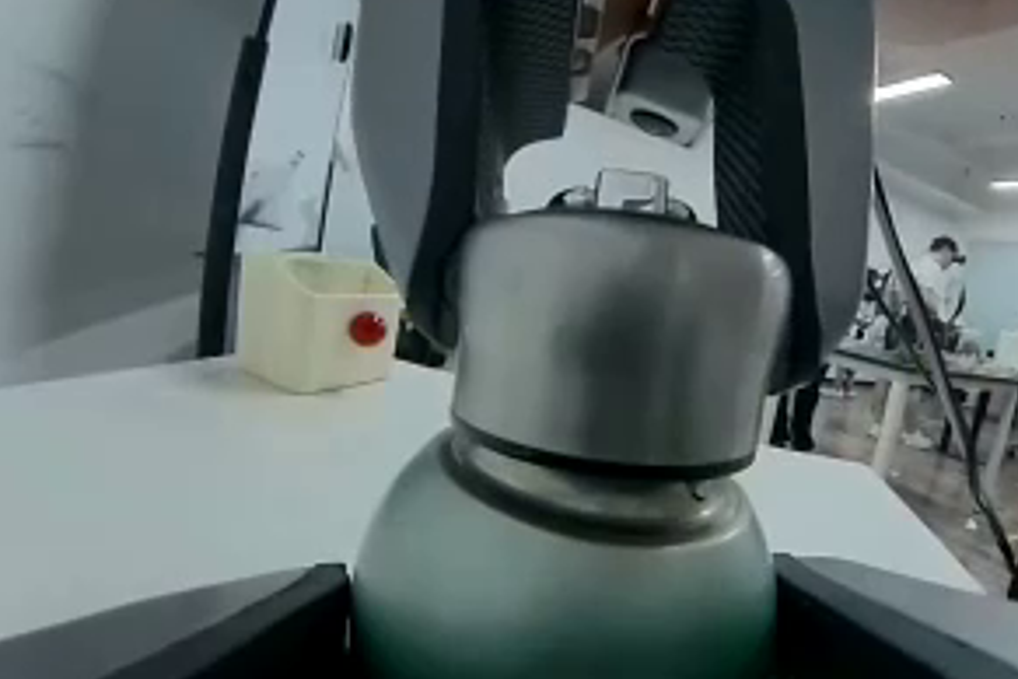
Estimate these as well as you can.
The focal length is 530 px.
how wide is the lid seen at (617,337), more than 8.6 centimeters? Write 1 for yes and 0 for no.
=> 0
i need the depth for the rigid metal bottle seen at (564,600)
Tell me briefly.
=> Roughly 7.1 centimeters.
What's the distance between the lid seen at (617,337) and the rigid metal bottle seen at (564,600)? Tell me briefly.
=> Estimated: 3.9 centimeters.
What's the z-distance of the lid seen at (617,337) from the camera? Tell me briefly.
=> Estimated at 7.4 centimeters.
